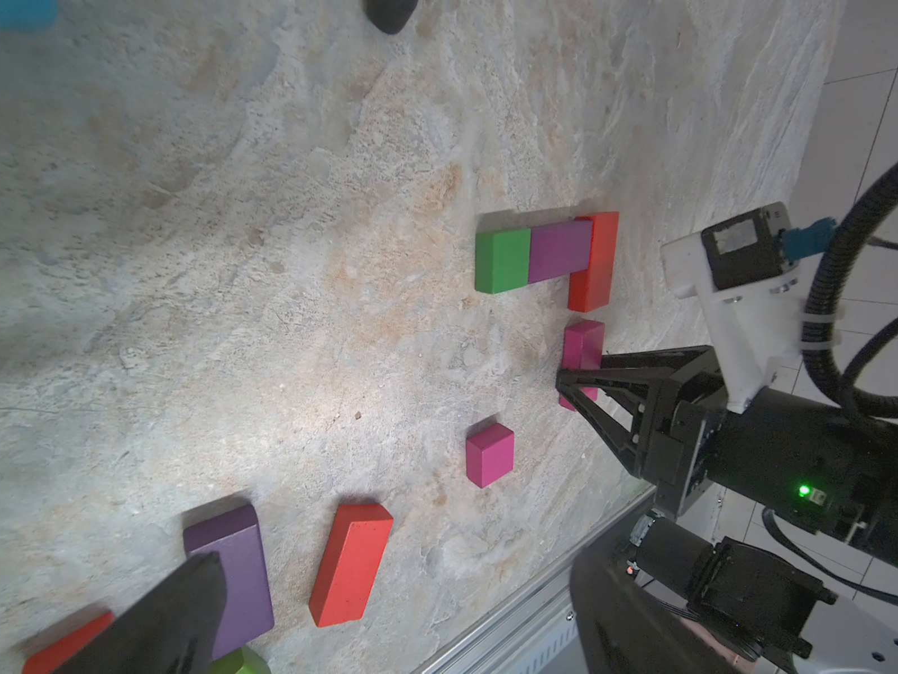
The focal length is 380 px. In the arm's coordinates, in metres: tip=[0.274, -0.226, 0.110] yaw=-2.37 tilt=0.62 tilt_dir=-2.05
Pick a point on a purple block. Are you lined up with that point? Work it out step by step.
Purple block: pixel (228, 534)
Where the gripper would land if lowered vertically: (280, 418)
Gap right in the image: about -0.028 m
Gap up in the image: about -0.038 m
Image right, in the arm's axes = (cos(yaw), sin(yaw)) = (cos(-2.37), sin(-2.37)) = (-0.717, -0.697)
Image up, in the arm's axes = (-sin(yaw), cos(yaw)) = (0.697, -0.717)
Move = gap right * image right + gap up * image up = -0.028 * (-0.717, -0.697) + (-0.038) * (0.697, -0.717) = (-0.006, 0.047) m
Goal = tip + move = (0.274, -0.226) + (-0.006, 0.047) = (0.268, -0.179) m
Length of the move = sqrt((-0.006)^2 + 0.047^2) = 0.047 m
Lined up (within 0.02 m)? 0.047 >= 0.02, so no
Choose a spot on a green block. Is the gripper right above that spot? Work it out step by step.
Green block: pixel (501, 258)
Where the gripper would land if lowered vertically: (280, 418)
Gap right in the image: about 0.117 m
Gap up in the image: about 0.063 m
Image right, in the arm's axes = (cos(yaw), sin(yaw)) = (cos(-2.37), sin(-2.37)) = (-0.717, -0.697)
Image up, in the arm's axes = (-sin(yaw), cos(yaw)) = (0.697, -0.717)
Move = gap right * image right + gap up * image up = 0.117 * (-0.717, -0.697) + 0.063 * (0.697, -0.717) = (-0.040, -0.127) m
Goal = tip + move = (0.274, -0.226) + (-0.040, -0.127) = (0.234, -0.353) m
Length of the move = sqrt((-0.040)^2 + (-0.127)^2) = 0.133 m
Lined up (within 0.02 m)? 0.133 >= 0.02, so no
